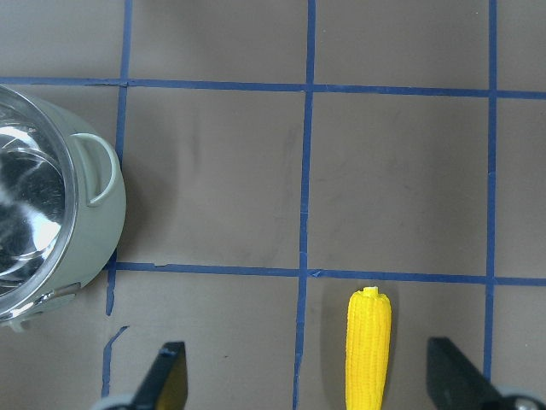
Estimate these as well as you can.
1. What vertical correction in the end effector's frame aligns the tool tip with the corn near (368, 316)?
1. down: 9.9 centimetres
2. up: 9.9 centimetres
1
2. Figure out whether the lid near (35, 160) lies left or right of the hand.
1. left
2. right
1
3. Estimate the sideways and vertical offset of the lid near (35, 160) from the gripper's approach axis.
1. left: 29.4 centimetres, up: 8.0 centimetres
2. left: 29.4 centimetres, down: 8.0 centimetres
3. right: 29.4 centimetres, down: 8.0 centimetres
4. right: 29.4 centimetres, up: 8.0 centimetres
1
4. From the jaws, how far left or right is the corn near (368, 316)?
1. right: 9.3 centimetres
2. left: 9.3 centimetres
1
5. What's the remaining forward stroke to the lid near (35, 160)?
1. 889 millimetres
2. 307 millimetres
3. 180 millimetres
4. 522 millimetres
2
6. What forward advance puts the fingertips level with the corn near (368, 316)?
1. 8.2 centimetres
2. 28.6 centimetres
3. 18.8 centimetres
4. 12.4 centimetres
2
